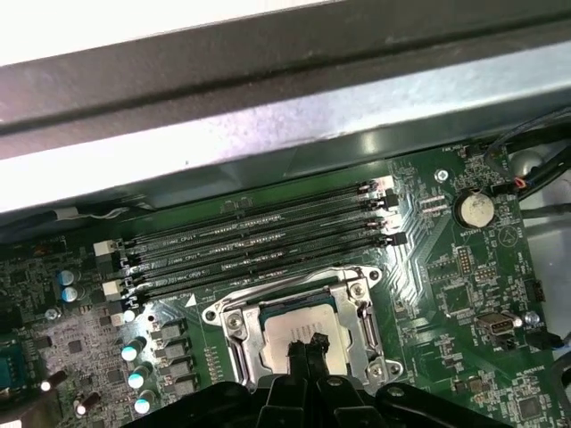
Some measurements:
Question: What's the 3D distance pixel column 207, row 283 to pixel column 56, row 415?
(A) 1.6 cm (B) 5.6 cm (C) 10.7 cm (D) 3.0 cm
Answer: (C) 10.7 cm

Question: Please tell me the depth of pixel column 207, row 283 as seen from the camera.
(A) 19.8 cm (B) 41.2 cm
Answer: (A) 19.8 cm

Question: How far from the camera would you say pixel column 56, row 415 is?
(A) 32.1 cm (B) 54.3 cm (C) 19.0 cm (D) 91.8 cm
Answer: (C) 19.0 cm

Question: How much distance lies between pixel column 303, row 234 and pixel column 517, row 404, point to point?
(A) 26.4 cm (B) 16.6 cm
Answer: (B) 16.6 cm

